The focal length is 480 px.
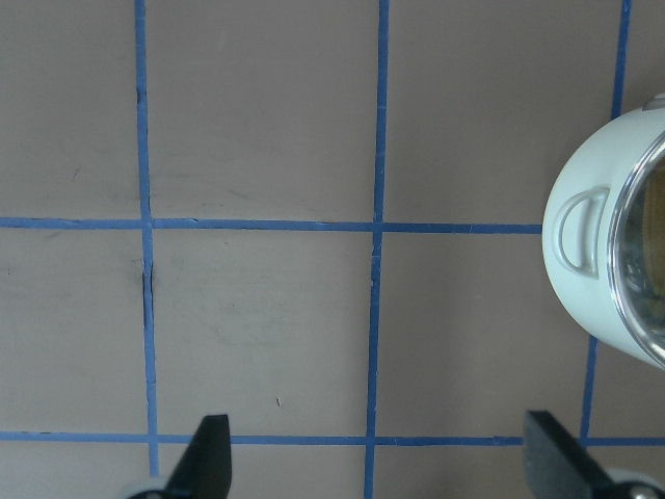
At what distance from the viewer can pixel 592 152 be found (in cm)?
44.0

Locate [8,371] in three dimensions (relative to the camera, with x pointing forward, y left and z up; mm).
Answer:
(520, 357, -134)

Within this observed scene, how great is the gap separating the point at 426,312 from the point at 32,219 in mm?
426

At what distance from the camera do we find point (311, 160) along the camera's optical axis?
49.6 cm

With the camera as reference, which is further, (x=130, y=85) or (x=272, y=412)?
(x=272, y=412)

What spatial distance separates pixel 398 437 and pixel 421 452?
0.106 feet

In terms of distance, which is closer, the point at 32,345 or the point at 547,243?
the point at 547,243

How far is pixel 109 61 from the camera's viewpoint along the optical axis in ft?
1.57

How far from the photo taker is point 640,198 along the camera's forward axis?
18.91 inches

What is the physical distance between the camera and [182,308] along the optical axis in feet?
1.69

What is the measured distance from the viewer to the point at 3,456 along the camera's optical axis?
53.2 cm

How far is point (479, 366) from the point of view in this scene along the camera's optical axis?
52.8 cm

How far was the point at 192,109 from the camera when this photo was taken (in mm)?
487

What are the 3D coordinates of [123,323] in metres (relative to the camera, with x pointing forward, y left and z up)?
(0.515, 0.229, -0.081)

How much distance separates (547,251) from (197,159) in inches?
14.43

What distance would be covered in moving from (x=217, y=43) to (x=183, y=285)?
0.25 meters

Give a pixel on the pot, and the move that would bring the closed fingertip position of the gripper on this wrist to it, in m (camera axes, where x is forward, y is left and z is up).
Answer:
[582,281], offset (0.261, -0.204, 0.030)
